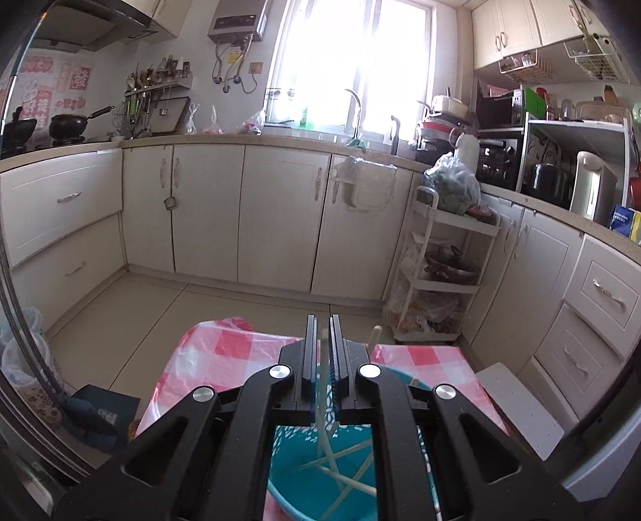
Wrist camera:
Compare the spot at <473, 383> with the spot at <313, 121>: which one is closer to the camera?

the spot at <473, 383>

Identify whichever of the spot at <158, 356> and the spot at <184, 343> lies farther from the camera.

the spot at <158, 356>

Can you tell how far the spot at <175, 358> is from the camera?

300 millimeters

How far is the spot at <393, 232> from where the picture was taken?

1081 millimeters

Compute the depth of the spot at <402, 303> in camera coordinates.

993 millimeters

